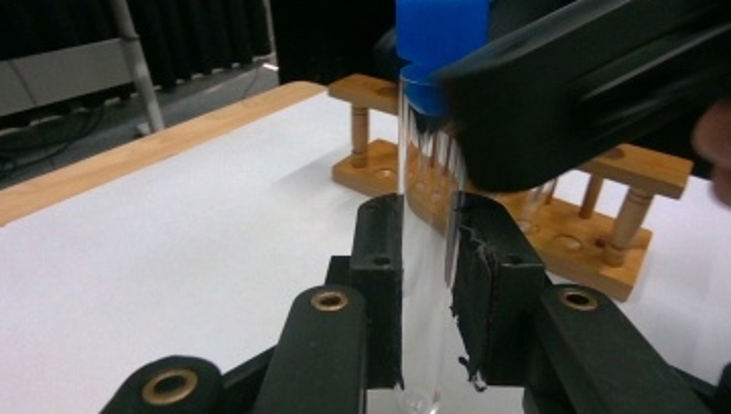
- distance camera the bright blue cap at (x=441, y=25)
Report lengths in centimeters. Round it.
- Roughly 6 cm.
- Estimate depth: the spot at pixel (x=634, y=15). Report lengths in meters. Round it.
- 0.07 m, roughly.
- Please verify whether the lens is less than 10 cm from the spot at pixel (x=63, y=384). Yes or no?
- no
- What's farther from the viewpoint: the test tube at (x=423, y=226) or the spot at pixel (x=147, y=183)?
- The spot at pixel (x=147, y=183) lies farther out.
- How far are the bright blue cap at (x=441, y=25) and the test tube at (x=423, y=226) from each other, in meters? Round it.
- Straight line: 0.04 m.
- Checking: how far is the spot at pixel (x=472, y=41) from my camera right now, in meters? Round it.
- Roughly 0.06 m from the viewpoint.
